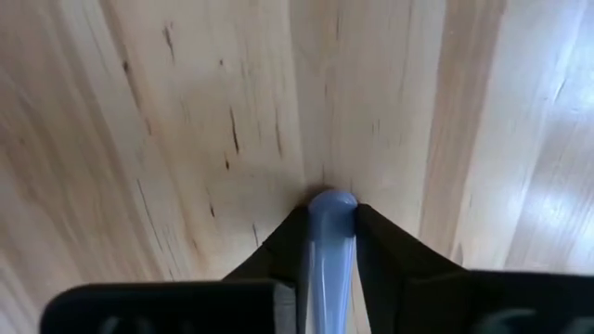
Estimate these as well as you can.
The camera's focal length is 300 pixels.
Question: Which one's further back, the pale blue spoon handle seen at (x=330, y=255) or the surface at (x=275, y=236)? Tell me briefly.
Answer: My answer is the pale blue spoon handle seen at (x=330, y=255).

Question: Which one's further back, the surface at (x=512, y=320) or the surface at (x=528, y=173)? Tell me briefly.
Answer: My answer is the surface at (x=528, y=173).

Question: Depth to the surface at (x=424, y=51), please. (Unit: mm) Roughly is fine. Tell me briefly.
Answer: It's 92 millimeters away.

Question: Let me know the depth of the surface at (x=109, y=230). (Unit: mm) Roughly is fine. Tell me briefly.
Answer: Close to 106 millimeters.

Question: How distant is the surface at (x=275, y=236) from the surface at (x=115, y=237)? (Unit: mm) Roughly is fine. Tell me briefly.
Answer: approx 67 millimeters

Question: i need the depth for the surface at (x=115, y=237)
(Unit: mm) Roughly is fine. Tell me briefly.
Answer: About 108 millimeters from the camera.

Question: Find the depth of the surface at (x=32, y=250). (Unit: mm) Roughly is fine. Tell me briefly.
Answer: 105 millimeters or so.

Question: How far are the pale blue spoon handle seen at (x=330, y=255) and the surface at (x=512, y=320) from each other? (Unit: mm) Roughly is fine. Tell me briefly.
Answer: Roughly 78 millimeters in a straight line.

